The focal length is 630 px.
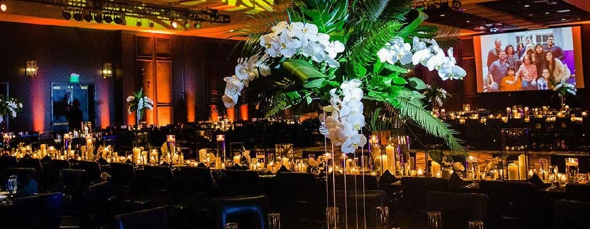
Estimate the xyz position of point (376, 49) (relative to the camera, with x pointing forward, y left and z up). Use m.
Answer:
(2.14, -0.28, 0.22)

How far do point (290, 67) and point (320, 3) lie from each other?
0.99 feet

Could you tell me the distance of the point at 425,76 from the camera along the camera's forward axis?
21393 mm

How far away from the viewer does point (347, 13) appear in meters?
2.30

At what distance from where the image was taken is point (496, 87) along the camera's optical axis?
65.3ft

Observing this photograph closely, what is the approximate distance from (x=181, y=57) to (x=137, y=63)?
1592 mm

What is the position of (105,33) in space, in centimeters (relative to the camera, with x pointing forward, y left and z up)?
(1571, 485, 208)

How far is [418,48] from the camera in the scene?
225cm

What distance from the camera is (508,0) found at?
13.6m

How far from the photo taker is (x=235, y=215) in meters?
3.61

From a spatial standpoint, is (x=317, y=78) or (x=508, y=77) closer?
(x=317, y=78)

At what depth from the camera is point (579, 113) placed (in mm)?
15053

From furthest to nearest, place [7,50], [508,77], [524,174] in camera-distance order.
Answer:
1. [508,77]
2. [7,50]
3. [524,174]

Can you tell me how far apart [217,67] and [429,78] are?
295 inches

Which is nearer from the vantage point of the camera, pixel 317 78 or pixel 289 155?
pixel 317 78

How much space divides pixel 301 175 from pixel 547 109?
1351 cm

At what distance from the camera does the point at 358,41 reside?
87.4 inches

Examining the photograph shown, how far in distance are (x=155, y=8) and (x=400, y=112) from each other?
12.0m

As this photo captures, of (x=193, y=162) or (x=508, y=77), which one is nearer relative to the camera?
(x=193, y=162)

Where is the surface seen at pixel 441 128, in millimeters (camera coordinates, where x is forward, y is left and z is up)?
(2176, -498, -48)

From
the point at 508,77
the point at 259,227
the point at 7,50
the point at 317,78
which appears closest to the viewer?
the point at 317,78

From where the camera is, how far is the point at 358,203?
139 inches

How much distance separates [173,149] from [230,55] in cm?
463
